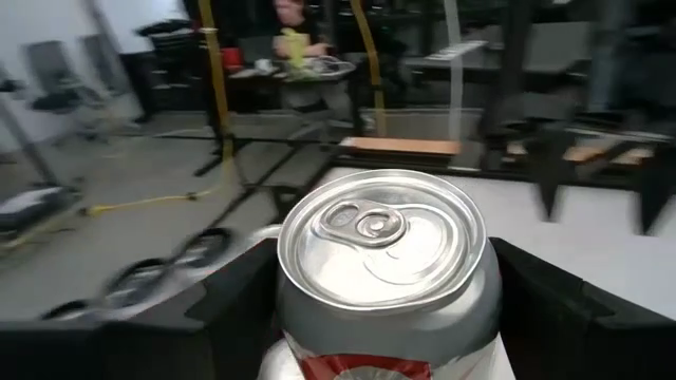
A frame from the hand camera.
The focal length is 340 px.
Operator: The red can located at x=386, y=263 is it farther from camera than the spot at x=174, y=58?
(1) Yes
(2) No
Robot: (2)
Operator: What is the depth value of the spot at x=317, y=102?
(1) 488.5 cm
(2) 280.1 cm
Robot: (2)
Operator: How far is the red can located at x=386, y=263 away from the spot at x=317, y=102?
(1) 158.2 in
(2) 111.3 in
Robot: (2)
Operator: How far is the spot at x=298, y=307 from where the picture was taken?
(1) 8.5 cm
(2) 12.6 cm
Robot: (1)
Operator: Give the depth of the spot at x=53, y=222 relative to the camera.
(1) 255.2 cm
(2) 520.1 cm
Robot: (1)
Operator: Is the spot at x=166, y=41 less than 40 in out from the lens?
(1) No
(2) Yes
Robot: (1)
